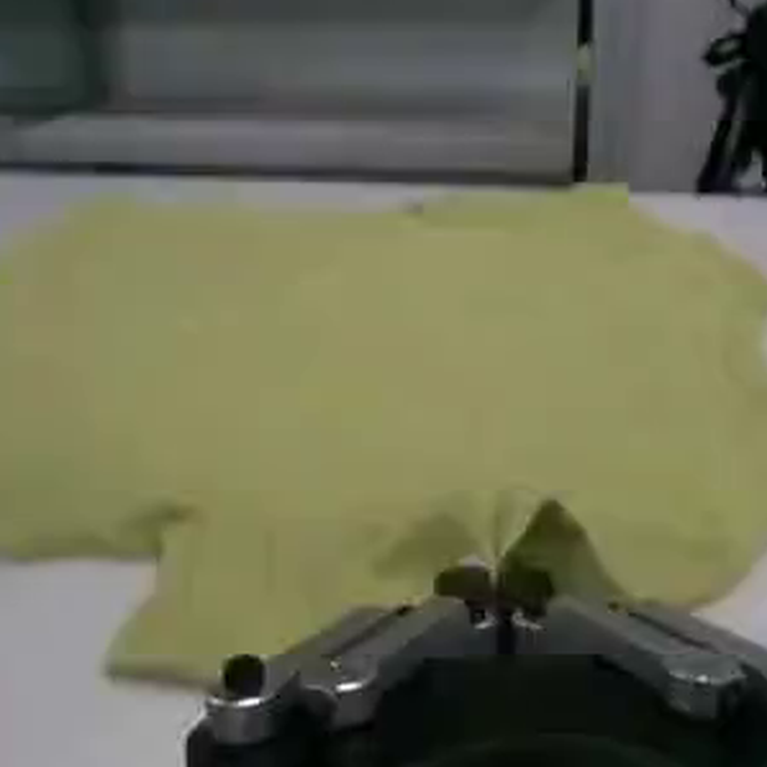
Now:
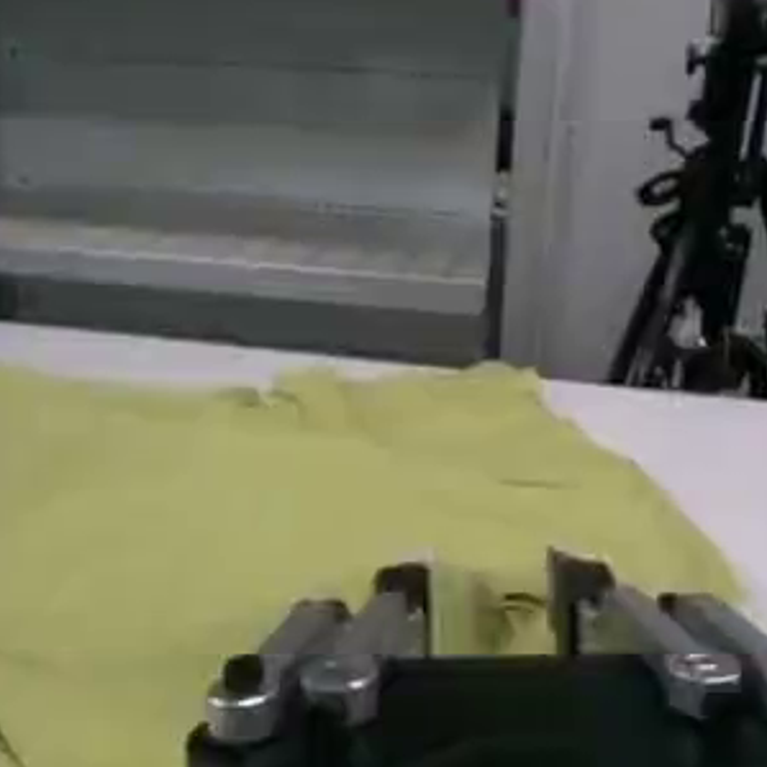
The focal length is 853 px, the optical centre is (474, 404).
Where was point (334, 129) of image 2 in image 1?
[422, 16]
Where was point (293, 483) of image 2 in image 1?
[462, 256]
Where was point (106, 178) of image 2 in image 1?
[220, 78]
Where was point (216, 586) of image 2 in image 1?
[431, 305]
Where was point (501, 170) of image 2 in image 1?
[583, 44]
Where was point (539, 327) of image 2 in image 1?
hidden
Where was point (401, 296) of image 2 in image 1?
[498, 159]
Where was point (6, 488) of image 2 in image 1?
[272, 267]
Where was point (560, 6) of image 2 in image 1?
out of view
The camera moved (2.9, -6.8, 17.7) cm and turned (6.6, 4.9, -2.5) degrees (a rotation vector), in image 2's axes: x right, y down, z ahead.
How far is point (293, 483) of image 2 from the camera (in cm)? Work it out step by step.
Same point in image 1: (462, 256)
Lens distortion: small
With the camera's turn undone = (462, 256) rotated by (-6.6, -4.9, 2.5) degrees = (394, 353)
Disparity in y = 353 - 483 = -130 px
Pixels from centre = 353 - 404 = -51 px
Depth = (focal length × move down - pixels from centre × move ahead) / disparity = (853 × (-6.8) - (-51) × 17.7) / (-130) = (-5800.4 - (-902.7)) / (-130) = -4897.7 / (-130) = 37.7 cm
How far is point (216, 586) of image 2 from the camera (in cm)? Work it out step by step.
Same point in image 1: (431, 305)
Lens distortion: small
With the camera's turn undone = (431, 305) rotated by (-6.6, -4.9, 2.5) degrees = (360, 400)
Disparity in y = 400 - 586 = -186 px
Pixels from centre = 400 - 404 = -4 px
Depth = (focal length × move down - pixels from centre × move ahead) / disparity = (853 × (-6.8) - (-4) × 17.7) / (-186) = (-5800.4 - (-70.8)) / (-186) = -5729.6 / (-186) = 30.8 cm
